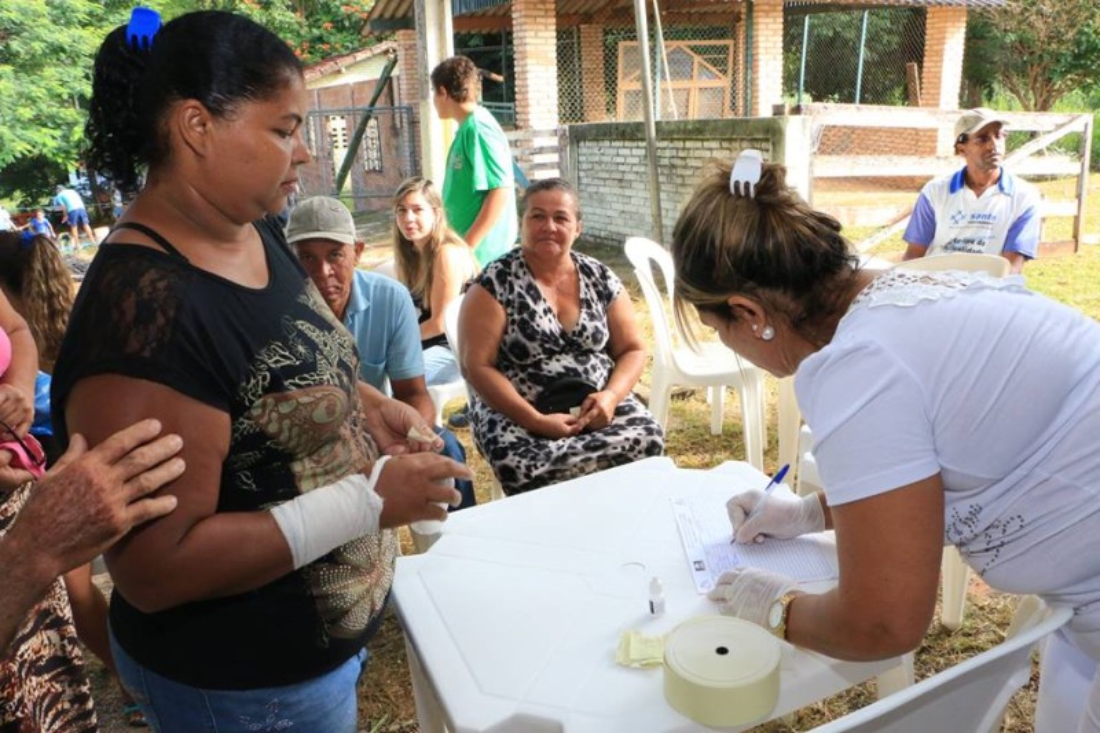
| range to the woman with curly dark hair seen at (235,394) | 4ft |
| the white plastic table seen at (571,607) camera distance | 5ft |
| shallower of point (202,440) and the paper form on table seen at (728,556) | point (202,440) |
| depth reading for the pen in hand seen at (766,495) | 6ft |
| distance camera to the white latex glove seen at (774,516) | 6ft |
